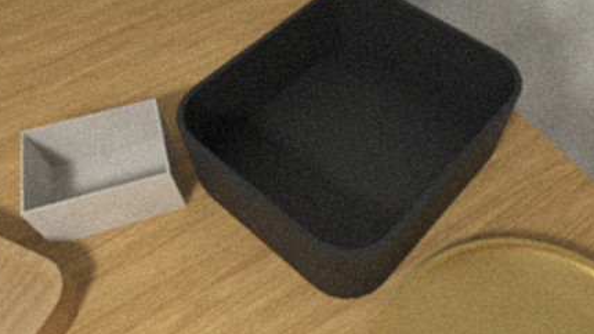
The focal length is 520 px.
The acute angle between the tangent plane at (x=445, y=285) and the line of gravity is 70 deg.
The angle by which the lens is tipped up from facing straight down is 33 deg.
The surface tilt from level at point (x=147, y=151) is 1 deg.
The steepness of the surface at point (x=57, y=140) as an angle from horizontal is 90 deg.
